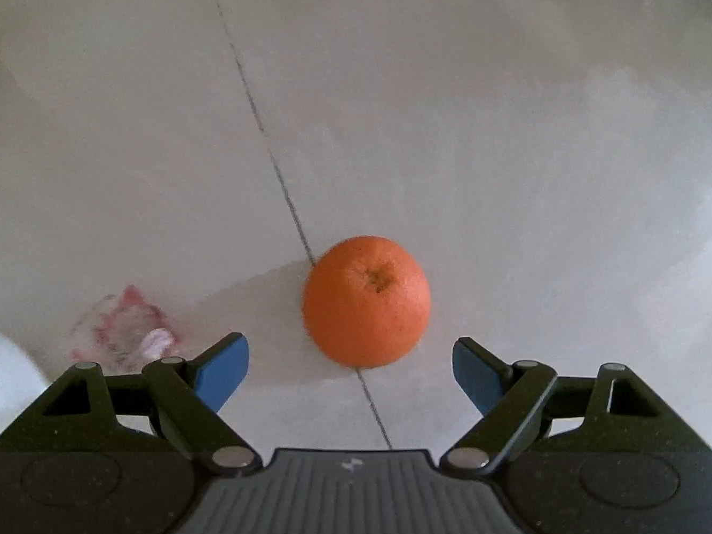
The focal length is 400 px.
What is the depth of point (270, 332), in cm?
24.4
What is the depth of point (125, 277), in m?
0.265
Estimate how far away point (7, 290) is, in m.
0.267
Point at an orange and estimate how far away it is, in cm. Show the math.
Position in the image: (366, 294)
Edges: (320, 349), (412, 257)
Apparent size = sqrt((412 - 320)**2 + (349 - 257)**2) = 130 px
Real size ~ 7.6 cm
Depth = focal length * real size / apparent size = 400 * 7.6 / 130 = 23.4 cm
